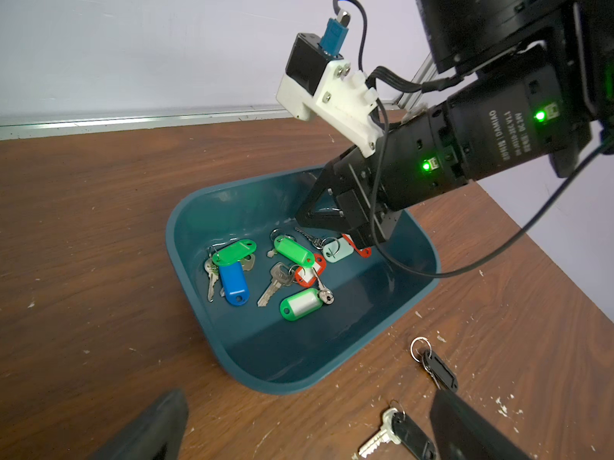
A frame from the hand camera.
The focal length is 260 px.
Operator: Is nudging the green-tagged key at (227, 256) to the right in the camera frame the way to close the gap between it and the gripper?
Robot: yes
Operator: To come at the green-tagged key at (227, 256) from its side facing the gripper, should you approach it from its right or left, in the camera's view?
Robot: right
